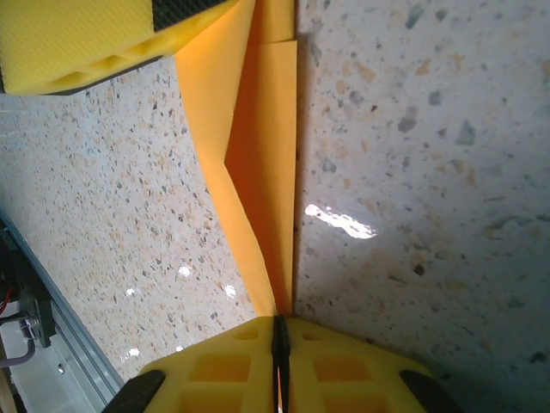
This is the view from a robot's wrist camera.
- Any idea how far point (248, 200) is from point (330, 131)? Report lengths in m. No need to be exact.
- 0.03 metres.
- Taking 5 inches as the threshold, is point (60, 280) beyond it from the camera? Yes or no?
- Yes.
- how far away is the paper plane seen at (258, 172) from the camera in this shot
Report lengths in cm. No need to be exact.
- 8 centimetres.
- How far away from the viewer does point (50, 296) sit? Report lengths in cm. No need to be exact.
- 29 centimetres.
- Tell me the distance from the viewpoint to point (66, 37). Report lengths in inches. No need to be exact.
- 3 inches.
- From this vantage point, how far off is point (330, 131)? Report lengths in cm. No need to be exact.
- 7 centimetres.
